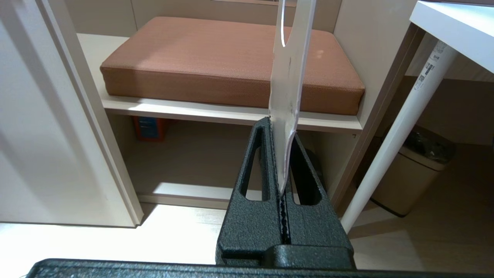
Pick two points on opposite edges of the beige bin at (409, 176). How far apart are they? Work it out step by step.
True size: about 32.5 cm
Opposite edges: (388, 210), (437, 135)
Size in pixels = sqrt((437 - 388)^2 + (210 - 135)^2) = 90 px
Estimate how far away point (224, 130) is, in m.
1.147
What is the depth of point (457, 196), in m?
1.035
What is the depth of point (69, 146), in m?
0.610
